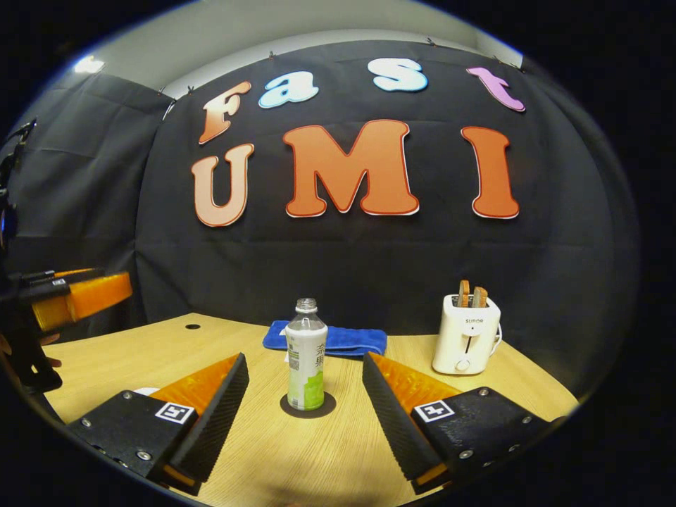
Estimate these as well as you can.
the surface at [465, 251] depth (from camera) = 519 mm
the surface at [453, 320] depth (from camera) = 355 mm
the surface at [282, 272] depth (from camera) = 626 mm
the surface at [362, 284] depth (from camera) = 586 mm
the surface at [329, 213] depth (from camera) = 588 mm
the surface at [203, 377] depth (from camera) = 90 mm
